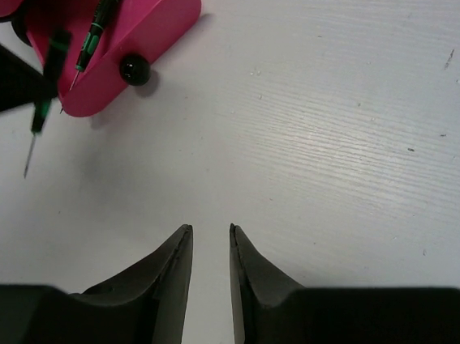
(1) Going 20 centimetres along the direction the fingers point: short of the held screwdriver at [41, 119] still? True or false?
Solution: false
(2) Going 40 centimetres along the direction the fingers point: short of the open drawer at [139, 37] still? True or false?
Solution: false
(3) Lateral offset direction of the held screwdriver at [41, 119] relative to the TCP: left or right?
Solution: left
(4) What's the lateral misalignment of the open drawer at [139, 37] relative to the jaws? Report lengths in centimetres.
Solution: left by 7.4 centimetres
